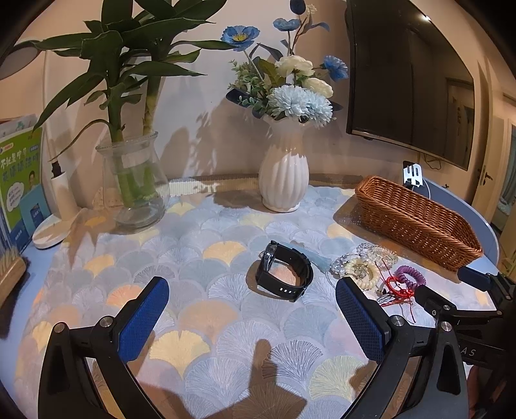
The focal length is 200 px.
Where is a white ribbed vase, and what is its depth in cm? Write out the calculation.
Location: (283, 169)
Opposite edges: (261, 162), (308, 167)
Size in the image = √((308 - 261)² + (167 - 162)²) = 47 px
Physical size ≈ 8.3 cm
Depth = focal length · physical size / size in the image = 200 · 8.3 / 47 = 35.3 cm
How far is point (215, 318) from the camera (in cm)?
18.2
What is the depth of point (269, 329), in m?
0.174
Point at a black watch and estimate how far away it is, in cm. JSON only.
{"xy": [274, 250], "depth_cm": 22.0}
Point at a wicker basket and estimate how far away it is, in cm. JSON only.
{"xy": [398, 223], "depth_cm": 26.9}
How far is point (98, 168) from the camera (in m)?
0.343
